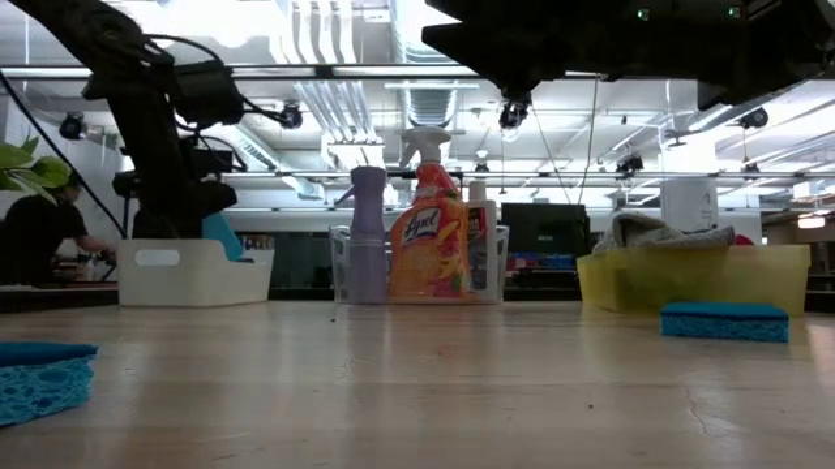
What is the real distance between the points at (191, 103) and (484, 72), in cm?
34.4
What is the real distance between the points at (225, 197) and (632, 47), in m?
0.42
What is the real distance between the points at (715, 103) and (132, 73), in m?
0.57
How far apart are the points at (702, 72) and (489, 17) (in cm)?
15.7
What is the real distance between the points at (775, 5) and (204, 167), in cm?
56.1
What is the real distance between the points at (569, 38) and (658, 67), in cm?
9.3
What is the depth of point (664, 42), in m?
0.27
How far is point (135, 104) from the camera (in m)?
0.45
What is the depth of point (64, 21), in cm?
42.2
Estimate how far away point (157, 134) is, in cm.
47.1
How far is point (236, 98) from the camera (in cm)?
51.1
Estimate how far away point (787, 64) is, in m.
0.28
